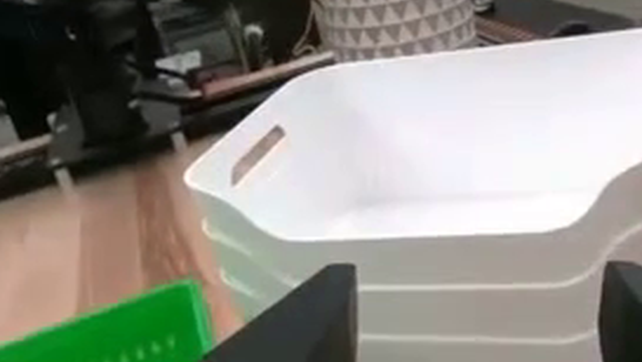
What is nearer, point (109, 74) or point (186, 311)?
point (186, 311)

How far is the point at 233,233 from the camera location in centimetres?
32.0

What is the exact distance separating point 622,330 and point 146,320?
0.992ft

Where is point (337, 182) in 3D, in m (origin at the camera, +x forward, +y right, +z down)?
(0.429, 0.010, 0.001)

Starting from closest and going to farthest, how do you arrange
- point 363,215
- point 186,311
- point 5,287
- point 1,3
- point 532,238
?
point 532,238 → point 186,311 → point 363,215 → point 5,287 → point 1,3

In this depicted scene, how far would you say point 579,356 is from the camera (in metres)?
0.28

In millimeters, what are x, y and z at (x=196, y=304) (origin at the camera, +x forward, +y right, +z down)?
(353, -55, 56)

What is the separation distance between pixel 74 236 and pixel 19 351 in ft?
0.79

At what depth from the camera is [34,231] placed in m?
0.62

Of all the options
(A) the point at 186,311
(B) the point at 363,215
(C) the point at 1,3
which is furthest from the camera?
(C) the point at 1,3

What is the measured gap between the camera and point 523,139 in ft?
1.28

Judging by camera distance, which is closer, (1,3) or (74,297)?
(74,297)

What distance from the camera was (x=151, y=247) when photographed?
0.55 m

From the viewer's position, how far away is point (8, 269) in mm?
567

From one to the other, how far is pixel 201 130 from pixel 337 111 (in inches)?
13.66

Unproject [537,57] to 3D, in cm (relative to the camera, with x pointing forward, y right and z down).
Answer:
(36.8, 10.8, -6.1)

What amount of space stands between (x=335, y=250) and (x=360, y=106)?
15.6 cm

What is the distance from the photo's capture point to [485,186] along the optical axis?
411mm

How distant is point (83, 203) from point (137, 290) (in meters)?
0.18

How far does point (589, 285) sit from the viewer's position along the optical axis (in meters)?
0.26

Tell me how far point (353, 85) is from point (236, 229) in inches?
5.41

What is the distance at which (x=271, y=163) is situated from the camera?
38.5 cm

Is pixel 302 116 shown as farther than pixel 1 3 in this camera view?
No
